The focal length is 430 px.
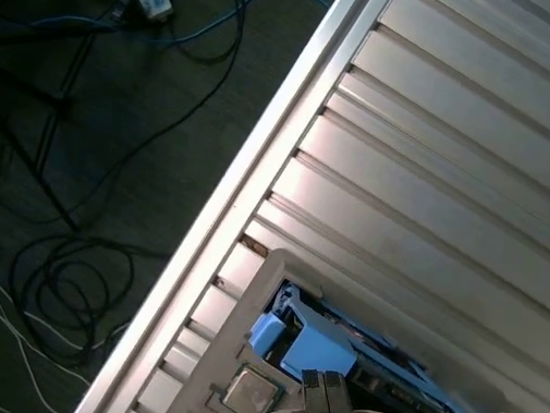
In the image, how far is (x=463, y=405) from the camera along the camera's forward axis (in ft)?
0.98

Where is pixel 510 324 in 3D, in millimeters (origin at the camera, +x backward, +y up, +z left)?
(-326, -93, -186)

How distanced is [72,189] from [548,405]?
1190 millimetres

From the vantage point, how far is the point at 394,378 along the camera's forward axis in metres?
0.19

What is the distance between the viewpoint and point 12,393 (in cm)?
121.3

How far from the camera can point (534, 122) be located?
1.095 ft

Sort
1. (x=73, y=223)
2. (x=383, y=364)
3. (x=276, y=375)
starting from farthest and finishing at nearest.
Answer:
1. (x=73, y=223)
2. (x=276, y=375)
3. (x=383, y=364)

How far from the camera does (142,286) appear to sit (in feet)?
3.88

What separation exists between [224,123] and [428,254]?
0.93m

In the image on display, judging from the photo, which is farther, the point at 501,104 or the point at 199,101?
the point at 199,101

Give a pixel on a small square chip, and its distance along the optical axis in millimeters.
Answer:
(253,389), 316 millimeters

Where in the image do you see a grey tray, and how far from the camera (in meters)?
(272, 274), 0.331 meters

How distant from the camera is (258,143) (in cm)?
34.4

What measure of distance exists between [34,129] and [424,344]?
1.21m

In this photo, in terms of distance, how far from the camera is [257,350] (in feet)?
0.57

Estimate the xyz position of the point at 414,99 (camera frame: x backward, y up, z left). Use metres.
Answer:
(-0.340, 0.085, -0.111)

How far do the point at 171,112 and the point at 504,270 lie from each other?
102.9 centimetres

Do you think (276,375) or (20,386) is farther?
(20,386)

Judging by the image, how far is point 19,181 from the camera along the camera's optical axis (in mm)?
1216

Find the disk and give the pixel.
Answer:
(383, 365)

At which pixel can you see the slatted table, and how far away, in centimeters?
(469, 121), 33.7 centimeters
